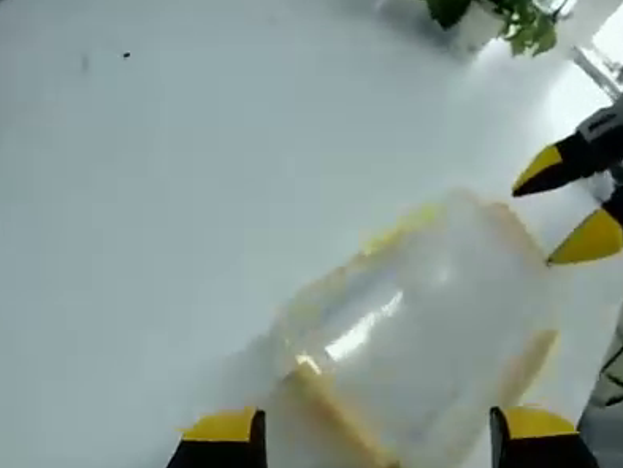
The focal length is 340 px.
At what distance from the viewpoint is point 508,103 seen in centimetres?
48.6

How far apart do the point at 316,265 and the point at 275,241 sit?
0.110ft

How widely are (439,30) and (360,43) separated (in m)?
0.29

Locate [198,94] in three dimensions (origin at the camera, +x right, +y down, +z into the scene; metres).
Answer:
(-0.115, -0.135, 0.299)

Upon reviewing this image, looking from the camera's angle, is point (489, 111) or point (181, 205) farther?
point (489, 111)

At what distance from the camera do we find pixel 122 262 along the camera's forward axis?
201mm

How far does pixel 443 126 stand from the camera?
1.224 feet

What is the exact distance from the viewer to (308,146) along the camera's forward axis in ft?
0.96

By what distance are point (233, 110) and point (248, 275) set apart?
16.5cm

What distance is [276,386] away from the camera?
0.19 m

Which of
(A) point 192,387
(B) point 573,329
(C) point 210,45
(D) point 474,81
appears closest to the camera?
(A) point 192,387

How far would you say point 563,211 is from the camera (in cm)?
36.3

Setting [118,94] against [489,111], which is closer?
[118,94]

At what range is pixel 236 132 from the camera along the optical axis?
283mm

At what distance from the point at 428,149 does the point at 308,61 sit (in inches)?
7.16

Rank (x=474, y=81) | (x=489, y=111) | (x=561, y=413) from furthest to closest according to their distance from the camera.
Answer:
(x=474, y=81)
(x=489, y=111)
(x=561, y=413)

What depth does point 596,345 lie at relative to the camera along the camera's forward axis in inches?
10.18

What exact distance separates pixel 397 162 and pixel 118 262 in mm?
256

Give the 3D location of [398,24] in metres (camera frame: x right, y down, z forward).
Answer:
(0.143, -0.399, 0.534)

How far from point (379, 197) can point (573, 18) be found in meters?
5.73

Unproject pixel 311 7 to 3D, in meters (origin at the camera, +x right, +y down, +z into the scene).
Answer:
(-0.020, -0.381, 0.477)

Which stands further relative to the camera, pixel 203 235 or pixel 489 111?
pixel 489 111

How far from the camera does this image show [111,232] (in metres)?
0.21
